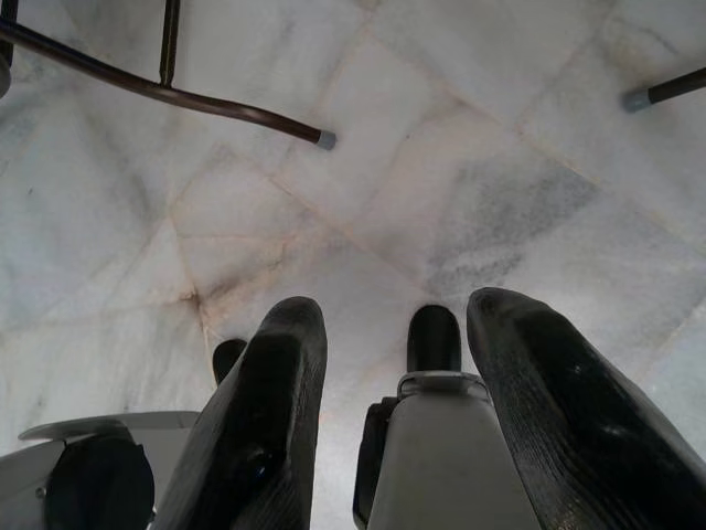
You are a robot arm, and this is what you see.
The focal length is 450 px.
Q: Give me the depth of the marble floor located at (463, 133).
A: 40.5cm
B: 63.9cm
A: B
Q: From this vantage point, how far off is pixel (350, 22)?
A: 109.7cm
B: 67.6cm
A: B
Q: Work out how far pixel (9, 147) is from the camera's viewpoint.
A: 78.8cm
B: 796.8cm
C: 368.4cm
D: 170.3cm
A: A
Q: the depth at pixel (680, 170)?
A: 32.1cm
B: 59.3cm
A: B
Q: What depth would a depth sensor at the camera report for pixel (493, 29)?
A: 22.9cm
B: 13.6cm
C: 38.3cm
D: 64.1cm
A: D
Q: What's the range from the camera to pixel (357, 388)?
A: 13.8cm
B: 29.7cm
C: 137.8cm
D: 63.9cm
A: D
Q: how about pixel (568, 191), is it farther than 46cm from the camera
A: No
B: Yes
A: B
